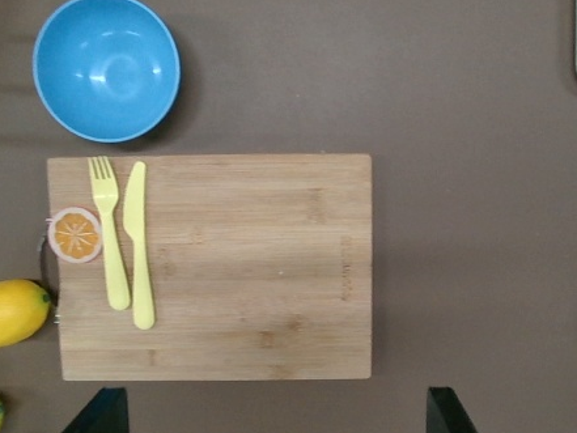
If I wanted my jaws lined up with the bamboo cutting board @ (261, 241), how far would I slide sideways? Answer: left: 1.6 inches
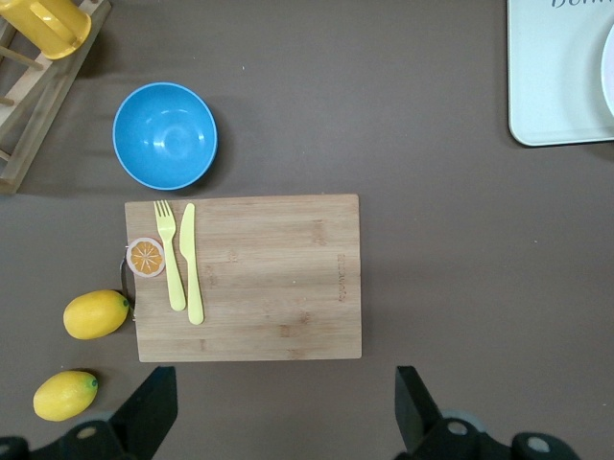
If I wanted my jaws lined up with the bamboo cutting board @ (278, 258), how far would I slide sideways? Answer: left: 1.4 inches
